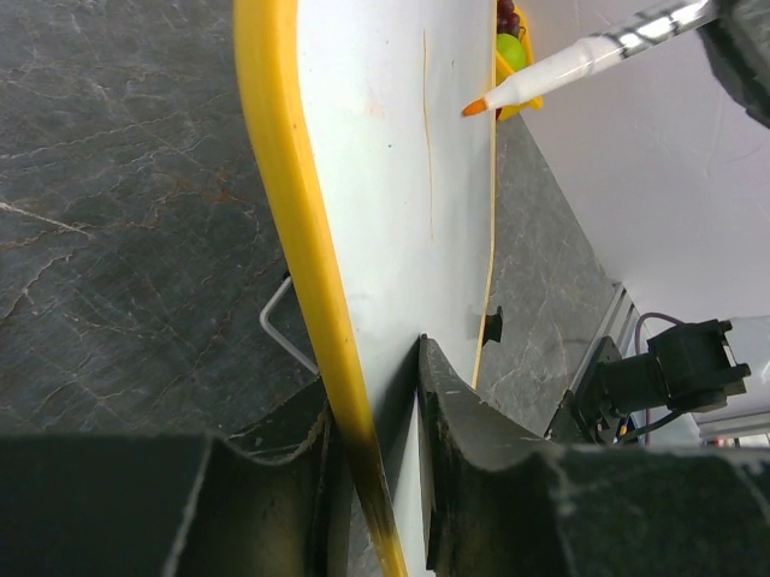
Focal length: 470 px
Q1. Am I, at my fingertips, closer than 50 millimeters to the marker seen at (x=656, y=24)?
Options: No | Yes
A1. No

